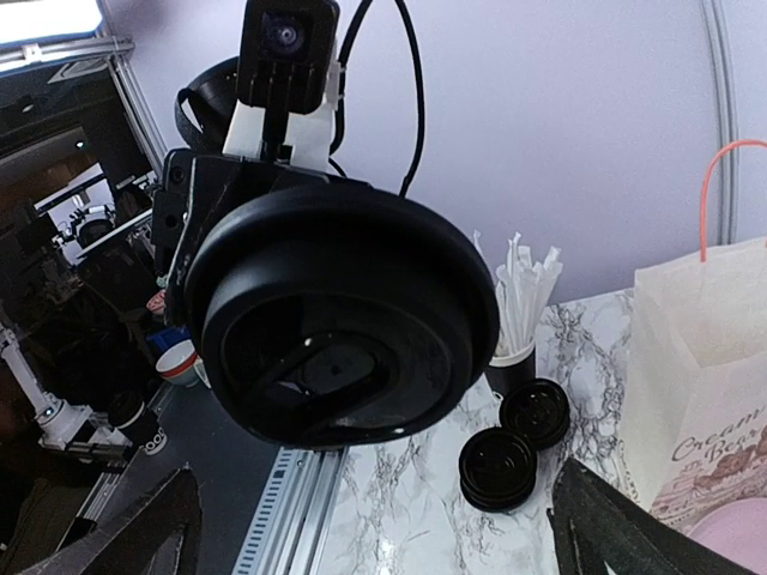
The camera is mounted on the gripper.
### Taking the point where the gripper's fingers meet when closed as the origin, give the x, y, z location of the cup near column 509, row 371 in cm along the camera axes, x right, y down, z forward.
(17.3, 6.0, 40.8)

